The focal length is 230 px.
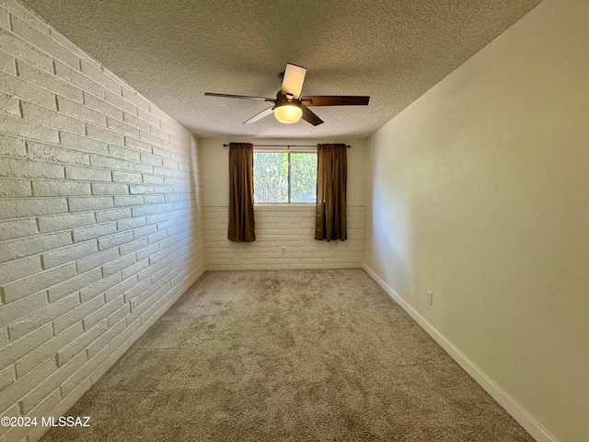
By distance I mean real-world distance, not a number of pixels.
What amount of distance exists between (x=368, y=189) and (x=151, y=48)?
10.5 feet

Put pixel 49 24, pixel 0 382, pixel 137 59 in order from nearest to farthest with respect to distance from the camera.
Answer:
pixel 0 382 → pixel 49 24 → pixel 137 59

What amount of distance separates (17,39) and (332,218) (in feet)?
11.4

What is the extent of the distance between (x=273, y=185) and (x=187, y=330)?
8.21 feet

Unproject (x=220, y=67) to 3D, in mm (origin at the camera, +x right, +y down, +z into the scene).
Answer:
(-538, -1113, 1679)

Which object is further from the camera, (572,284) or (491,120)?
(491,120)

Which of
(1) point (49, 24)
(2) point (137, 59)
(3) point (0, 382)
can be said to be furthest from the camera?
(2) point (137, 59)

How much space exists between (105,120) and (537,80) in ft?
8.83

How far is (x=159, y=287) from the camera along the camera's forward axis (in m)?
2.44

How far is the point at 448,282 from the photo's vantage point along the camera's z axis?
1.87 meters

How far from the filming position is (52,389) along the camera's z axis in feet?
4.24

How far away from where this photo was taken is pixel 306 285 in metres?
3.25

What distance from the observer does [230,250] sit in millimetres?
3908

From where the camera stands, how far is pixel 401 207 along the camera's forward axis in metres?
2.65

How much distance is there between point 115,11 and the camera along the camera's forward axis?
1.18 metres

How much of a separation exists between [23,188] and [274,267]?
10.3ft

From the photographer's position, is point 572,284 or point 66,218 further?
point 66,218

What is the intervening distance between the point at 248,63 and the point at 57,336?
2.07 m

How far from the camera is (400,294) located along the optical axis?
266 cm

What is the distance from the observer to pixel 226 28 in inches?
51.1

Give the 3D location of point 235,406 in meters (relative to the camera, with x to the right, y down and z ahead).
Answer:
(-0.36, 1.12, 1.39)

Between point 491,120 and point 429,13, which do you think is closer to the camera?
point 429,13

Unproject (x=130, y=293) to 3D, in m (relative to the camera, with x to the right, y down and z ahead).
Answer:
(-1.40, 0.61, 1.96)
